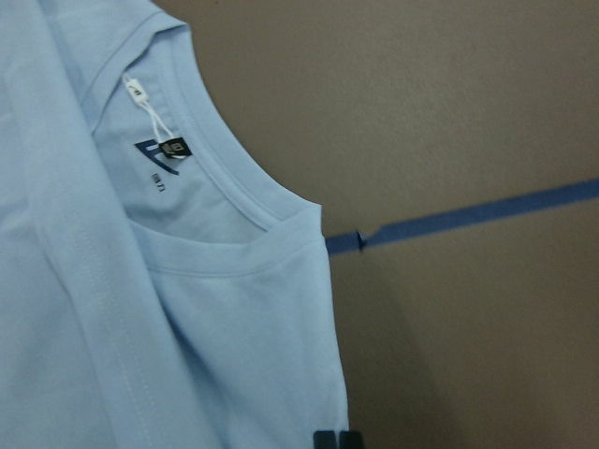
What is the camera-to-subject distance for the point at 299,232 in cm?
21.3

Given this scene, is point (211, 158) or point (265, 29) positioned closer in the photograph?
point (211, 158)

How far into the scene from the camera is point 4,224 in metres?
0.249

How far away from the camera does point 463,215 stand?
0.706 ft

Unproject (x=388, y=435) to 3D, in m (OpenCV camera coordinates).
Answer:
(0.038, 0.092, 0.187)

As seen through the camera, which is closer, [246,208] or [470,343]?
[470,343]

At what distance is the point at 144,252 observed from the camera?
0.754ft

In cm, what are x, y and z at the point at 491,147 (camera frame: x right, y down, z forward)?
(10.0, -4.0, 22.6)

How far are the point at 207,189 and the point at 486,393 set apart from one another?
0.170 metres

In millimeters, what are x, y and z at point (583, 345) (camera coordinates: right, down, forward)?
(124, 54, 189)

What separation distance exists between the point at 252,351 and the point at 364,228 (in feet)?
0.267

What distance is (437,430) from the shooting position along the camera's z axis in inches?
7.31

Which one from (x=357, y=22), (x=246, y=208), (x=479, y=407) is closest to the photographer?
(x=479, y=407)

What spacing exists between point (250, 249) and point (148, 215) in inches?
2.58

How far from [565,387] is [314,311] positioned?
11.2cm

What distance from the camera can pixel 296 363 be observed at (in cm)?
18.9

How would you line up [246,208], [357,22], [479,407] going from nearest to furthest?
[479,407]
[246,208]
[357,22]

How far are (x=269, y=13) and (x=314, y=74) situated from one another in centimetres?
5.9

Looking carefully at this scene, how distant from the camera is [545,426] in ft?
0.593

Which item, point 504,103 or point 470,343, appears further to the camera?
point 504,103

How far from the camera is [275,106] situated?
0.836 feet

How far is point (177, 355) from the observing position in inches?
8.11
